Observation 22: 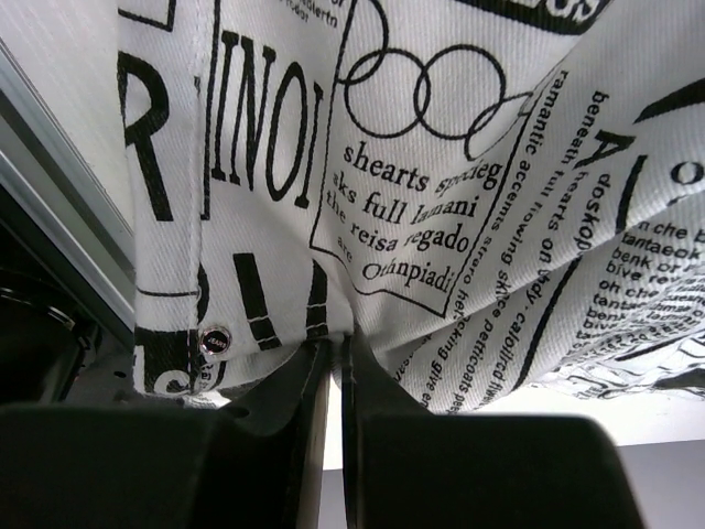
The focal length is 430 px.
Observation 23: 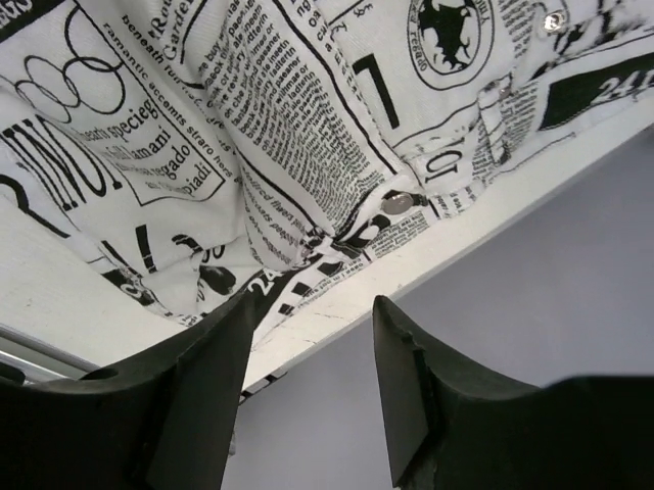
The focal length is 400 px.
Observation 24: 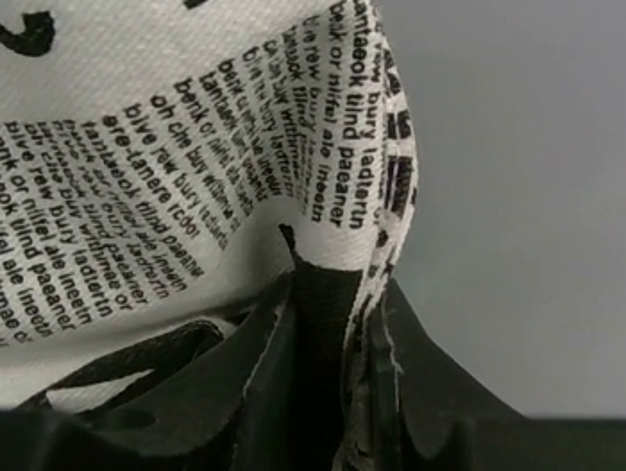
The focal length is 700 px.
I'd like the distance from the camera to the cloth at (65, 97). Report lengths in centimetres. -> 11.1 centimeters
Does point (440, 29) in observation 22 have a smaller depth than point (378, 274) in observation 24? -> yes
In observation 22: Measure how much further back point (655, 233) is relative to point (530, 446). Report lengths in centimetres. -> 9.1 centimeters
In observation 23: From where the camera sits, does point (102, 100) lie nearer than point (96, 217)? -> yes
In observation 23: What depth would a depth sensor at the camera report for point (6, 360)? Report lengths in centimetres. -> 26.0 centimeters
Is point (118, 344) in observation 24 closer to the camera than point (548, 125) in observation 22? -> no
